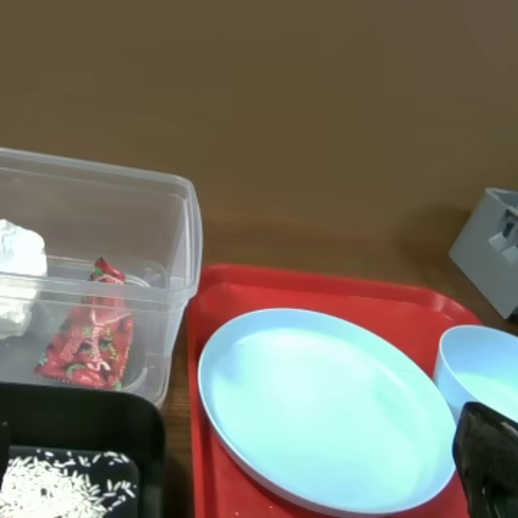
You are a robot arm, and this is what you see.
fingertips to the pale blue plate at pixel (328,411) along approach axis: 19 centimetres.
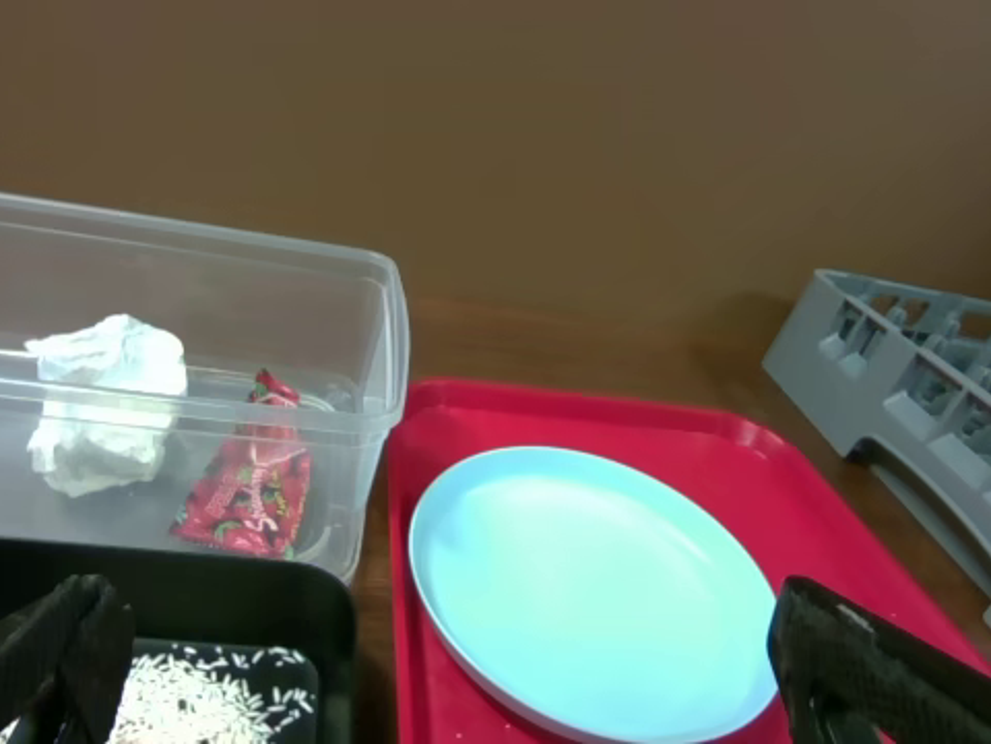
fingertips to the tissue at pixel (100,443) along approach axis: 20 centimetres.
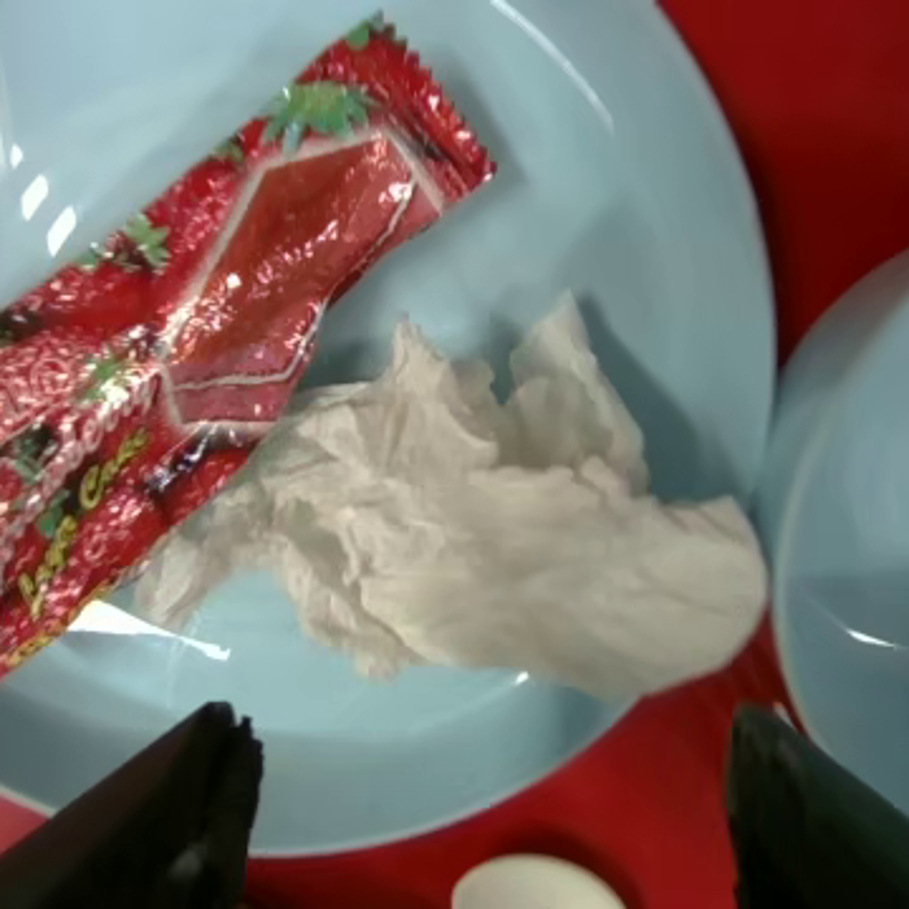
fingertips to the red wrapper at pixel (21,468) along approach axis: 6 centimetres.
